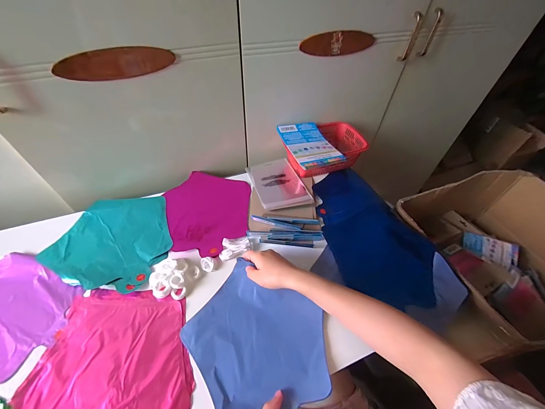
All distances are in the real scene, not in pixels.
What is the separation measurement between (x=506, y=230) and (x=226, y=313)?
107.3cm

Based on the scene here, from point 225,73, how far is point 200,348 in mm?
632

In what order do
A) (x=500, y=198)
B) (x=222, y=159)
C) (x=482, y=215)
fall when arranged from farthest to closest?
(x=482, y=215) > (x=500, y=198) > (x=222, y=159)

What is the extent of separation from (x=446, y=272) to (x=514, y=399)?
309 mm

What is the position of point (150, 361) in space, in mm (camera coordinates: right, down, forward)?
(-191, 245, 375)

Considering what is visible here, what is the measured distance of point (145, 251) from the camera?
0.50 metres

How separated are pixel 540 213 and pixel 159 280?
3.644ft

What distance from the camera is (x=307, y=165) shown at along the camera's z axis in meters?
0.55

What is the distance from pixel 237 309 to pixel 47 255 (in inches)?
15.92

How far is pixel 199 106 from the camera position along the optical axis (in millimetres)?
673

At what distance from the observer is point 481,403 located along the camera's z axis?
23.3 centimetres

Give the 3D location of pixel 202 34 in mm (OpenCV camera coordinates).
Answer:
(-273, -656, 932)

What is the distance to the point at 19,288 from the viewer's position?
0.44m

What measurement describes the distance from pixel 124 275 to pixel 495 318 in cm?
72.3

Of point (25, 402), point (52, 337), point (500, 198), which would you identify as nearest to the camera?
point (25, 402)

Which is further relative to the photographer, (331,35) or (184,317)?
(331,35)

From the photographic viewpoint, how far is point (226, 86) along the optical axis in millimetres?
659

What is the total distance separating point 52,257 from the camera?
48.3cm

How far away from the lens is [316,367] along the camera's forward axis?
37.6cm

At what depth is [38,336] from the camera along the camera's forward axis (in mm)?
395

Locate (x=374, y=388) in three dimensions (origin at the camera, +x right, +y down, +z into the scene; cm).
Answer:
(44.1, 79.5, 104.1)

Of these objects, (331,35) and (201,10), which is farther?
(201,10)

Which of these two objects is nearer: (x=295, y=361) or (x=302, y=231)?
(x=295, y=361)
